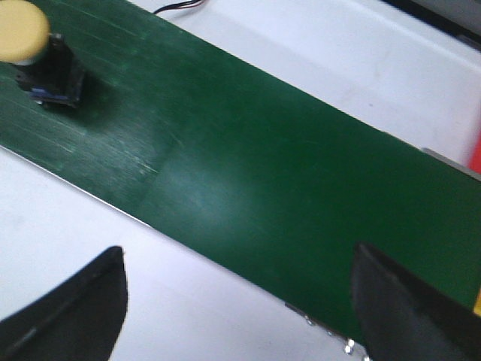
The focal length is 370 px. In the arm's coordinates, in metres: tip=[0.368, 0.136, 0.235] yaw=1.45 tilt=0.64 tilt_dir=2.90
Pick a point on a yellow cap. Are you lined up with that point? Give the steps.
Yellow cap: pixel (24, 24)
Spot straight below the gripper: (225, 276)
Gap right in the image ≈ -0.115 m
Gap up in the image ≈ 0.137 m
Image right, in the arm's axes = (cos(yaw), sin(yaw)) = (cos(1.45), sin(1.45)) = (0.121, 0.993)
Image up, in the arm's axes = (-sin(yaw), cos(yaw)) = (-0.993, 0.121)
Move = gap right × image right + gap up × image up = -0.115 × (0.121, 0.993) + 0.137 × (-0.993, 0.121) = (-0.150, -0.098) m
Target = tip + move = (0.368, 0.136) + (-0.150, -0.098) = (0.218, 0.038) m
Distance to move = √((-0.150)² + (-0.098)²) = 0.179 m
Lined up (within 0.02 m)? 0.179 ≥ 0.02, so no
